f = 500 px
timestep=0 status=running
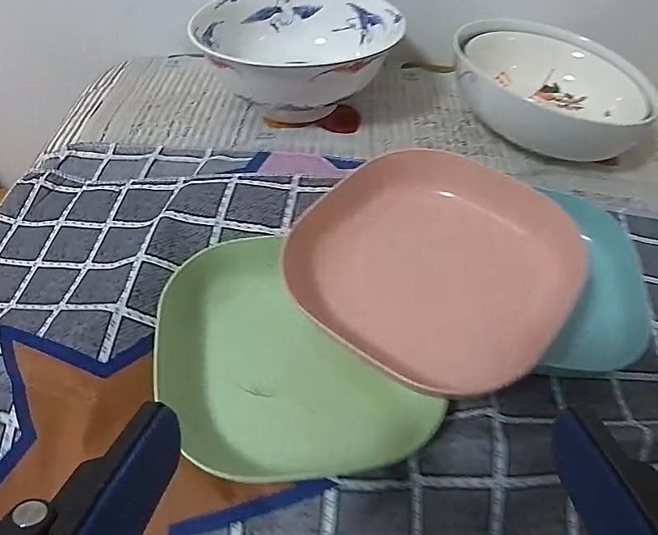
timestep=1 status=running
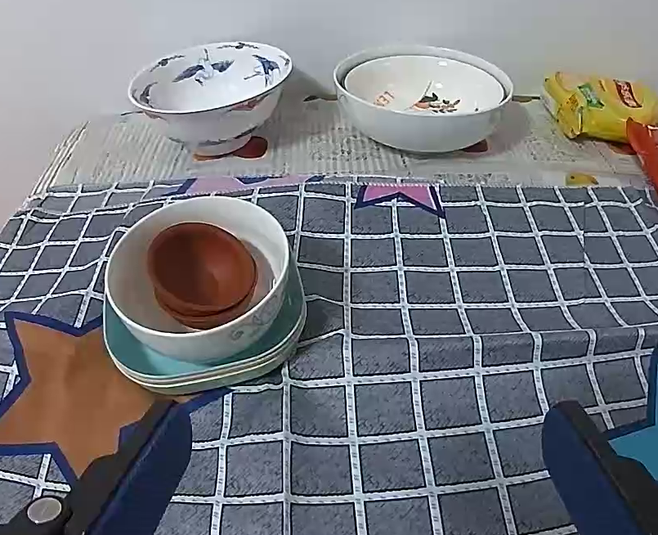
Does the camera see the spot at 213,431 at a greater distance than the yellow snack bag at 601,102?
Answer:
no
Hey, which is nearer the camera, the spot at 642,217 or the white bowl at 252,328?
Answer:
The white bowl at 252,328 is closer to the camera.
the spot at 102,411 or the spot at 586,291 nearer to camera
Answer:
It looks like the spot at 102,411 is nearer.
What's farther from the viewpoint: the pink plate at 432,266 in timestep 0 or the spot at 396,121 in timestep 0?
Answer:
The spot at 396,121 in timestep 0, I'd say.
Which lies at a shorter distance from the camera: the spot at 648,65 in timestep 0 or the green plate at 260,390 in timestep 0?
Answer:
Looks like the green plate at 260,390 in timestep 0.
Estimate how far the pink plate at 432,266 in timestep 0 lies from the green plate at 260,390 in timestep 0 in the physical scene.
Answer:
The distance is about 0.116 meters.
